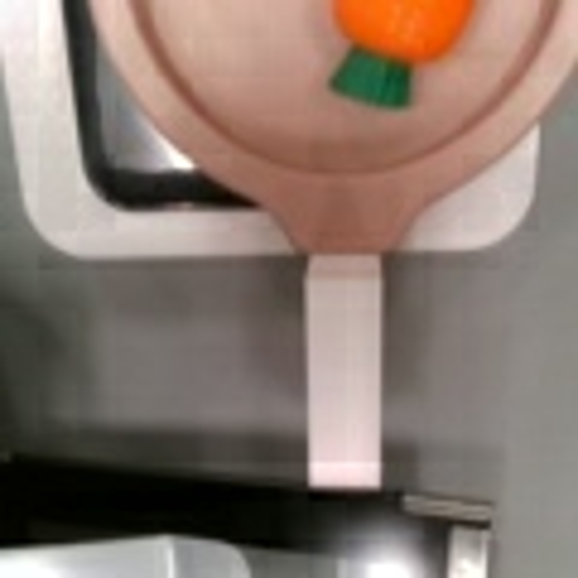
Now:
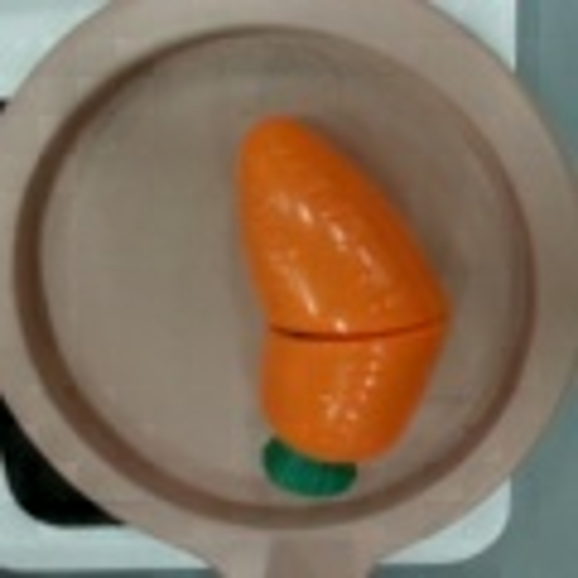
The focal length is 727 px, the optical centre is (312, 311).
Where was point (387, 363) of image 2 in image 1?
out of view
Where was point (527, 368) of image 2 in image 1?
[563, 6]
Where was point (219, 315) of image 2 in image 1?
out of view
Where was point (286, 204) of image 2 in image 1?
out of view
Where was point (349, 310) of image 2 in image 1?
out of view
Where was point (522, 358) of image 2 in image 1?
out of view
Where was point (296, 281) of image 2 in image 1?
out of view
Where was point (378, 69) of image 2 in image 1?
out of view
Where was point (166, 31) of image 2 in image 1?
out of view
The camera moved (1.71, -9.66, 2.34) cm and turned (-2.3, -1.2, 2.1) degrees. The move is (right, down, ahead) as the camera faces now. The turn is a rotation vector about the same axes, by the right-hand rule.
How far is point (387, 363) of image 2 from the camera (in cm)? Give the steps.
Match in image 1: out of view, so can't triangulate
Estimated depth ≈ 13.2 cm
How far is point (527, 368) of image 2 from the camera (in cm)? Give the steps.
Match in image 1: (563, 6)
Lens distortion: too large to triangulate
Estimated depth ≈ 15.5 cm
